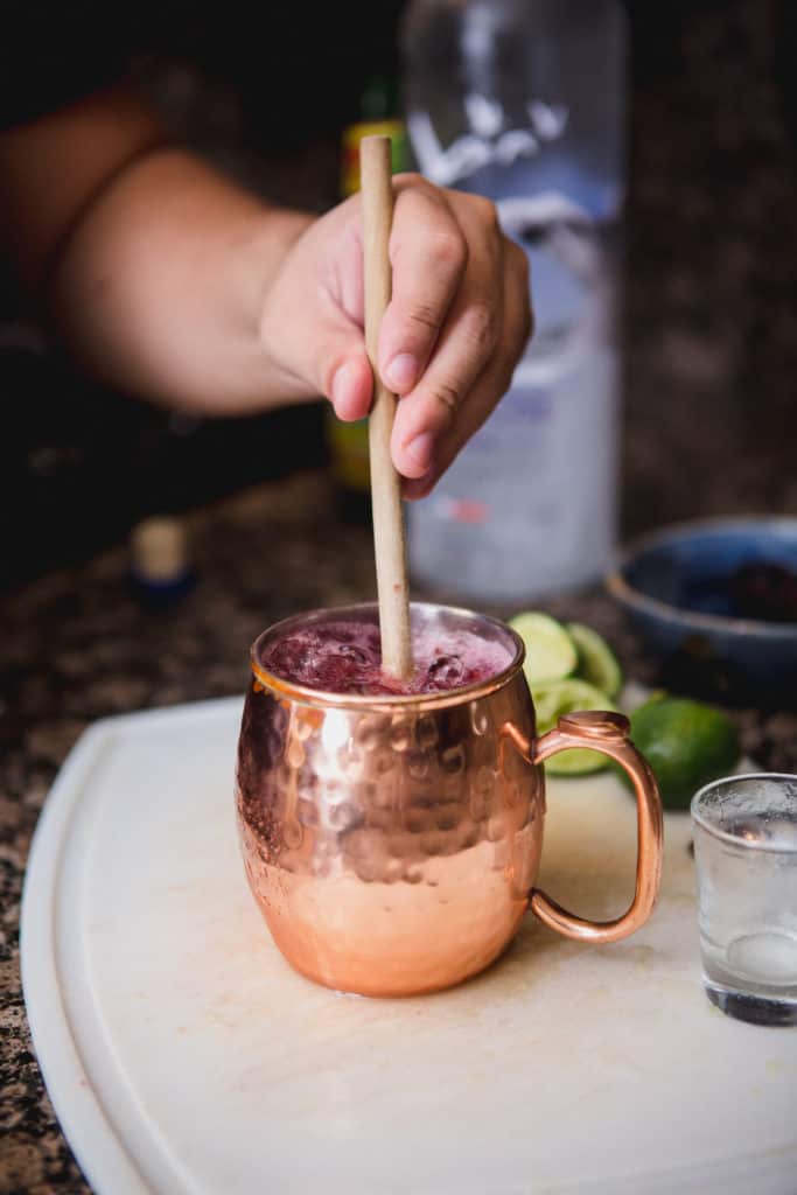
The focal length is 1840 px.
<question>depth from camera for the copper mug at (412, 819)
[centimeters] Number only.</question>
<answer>55.5</answer>
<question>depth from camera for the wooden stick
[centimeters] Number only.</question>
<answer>59.9</answer>
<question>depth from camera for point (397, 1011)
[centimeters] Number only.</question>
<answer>57.8</answer>
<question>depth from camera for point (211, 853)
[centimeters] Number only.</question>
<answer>68.3</answer>
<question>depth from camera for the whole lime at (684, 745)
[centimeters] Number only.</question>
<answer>68.8</answer>
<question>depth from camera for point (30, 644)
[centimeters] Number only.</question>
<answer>92.7</answer>
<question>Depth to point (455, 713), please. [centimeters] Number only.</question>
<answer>55.8</answer>
